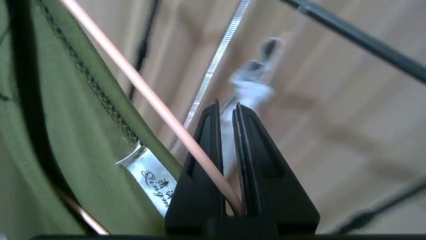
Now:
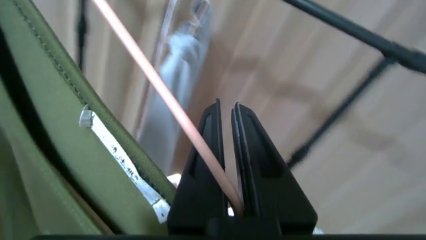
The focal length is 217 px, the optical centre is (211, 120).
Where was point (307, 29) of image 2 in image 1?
[378, 75]
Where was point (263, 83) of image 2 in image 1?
[316, 124]
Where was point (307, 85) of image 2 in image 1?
[368, 133]
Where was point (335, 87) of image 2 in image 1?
[403, 140]
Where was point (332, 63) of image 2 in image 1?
[403, 114]
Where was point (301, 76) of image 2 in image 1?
[362, 123]
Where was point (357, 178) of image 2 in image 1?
out of view
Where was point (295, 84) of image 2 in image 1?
[353, 130]
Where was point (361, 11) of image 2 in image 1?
out of view
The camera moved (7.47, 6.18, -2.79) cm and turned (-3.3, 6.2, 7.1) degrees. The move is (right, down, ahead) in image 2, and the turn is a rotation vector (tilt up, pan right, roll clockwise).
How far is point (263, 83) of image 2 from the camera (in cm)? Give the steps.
In image 1: (316, 124)
Lens distortion: small
With the camera's turn undone = (316, 124) rotated by (3.3, -6.2, -7.1) degrees = (288, 101)
Disparity in x = 288 - 263 = 25 px
Pixels from centre = 288 - 211 = 77 px
Depth = (focal length * move right - pixels from centre * move ahead) / disparity = (217 * 7.47 - 77 * (-2.79)) / 25 = (1620.99 - (-214.83)) / 25 = 1835.82 / 25 = 73.4 cm
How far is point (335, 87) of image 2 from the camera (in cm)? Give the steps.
In image 1: (403, 140)
Lens distortion: small
With the camera's turn undone = (403, 140) rotated by (3.3, -6.2, -7.1) degrees = (365, 106)
Disparity in x = 365 - 335 = 30 px
Pixels from centre = 365 - 211 = 154 px
Depth = (focal length * move right - pixels from centre * move ahead) / disparity = (217 * 7.47 - 154 * (-2.79)) / 30 = (1620.99 - (-429.66)) / 30 = 2050.65 / 30 = 68.4 cm
